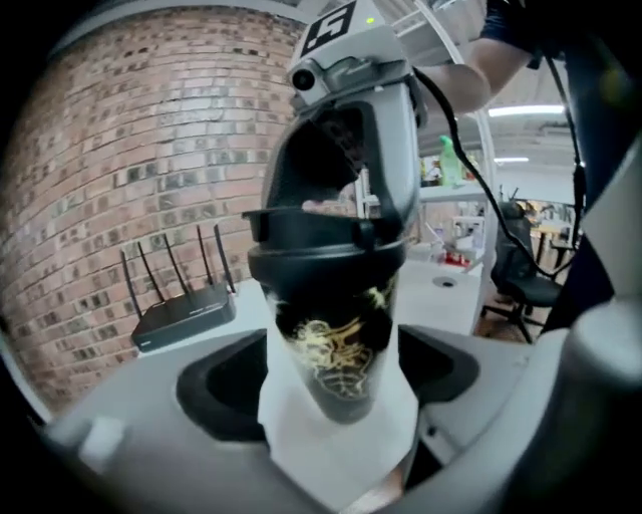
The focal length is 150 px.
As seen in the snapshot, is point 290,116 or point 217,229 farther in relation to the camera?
point 290,116

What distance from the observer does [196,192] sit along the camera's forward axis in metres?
0.387

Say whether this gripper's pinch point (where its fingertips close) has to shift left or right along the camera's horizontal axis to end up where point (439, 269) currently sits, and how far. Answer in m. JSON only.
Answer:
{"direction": "right", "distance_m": 0.366}

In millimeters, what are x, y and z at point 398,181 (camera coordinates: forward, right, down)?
(68, 38, -37)

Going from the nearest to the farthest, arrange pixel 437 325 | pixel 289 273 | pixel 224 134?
pixel 289 273 → pixel 437 325 → pixel 224 134

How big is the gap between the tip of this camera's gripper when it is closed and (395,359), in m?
0.150

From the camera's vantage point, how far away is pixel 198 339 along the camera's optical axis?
0.234m

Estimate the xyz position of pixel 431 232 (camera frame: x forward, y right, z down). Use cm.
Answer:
(129.0, 104.8, -21.8)

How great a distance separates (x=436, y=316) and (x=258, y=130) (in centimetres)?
79.3

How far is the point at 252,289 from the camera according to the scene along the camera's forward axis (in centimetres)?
45.1

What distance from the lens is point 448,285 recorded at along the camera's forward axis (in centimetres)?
32.6

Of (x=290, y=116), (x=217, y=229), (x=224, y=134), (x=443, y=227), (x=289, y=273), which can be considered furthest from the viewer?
(x=443, y=227)

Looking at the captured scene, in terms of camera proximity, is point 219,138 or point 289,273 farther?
point 219,138

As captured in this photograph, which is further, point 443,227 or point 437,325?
point 443,227

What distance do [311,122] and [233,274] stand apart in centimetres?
53.9

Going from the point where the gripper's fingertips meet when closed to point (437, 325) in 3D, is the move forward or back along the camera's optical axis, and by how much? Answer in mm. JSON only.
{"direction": "forward", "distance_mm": 105}

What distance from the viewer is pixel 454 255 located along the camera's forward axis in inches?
29.63

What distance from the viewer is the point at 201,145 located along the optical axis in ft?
1.176

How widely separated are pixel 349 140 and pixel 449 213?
1823mm

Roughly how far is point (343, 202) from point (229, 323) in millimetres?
696

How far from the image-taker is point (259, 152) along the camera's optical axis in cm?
48.0

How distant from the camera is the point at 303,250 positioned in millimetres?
68

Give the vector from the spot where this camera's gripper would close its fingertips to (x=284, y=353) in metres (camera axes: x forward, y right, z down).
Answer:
(0.104, -0.073, 0.107)

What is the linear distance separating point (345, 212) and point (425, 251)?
0.612 m

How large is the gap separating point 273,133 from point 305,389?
0.762m

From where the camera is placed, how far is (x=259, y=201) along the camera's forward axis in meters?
0.518

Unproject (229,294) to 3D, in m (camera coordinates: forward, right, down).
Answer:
(0.356, -0.254, 0.107)
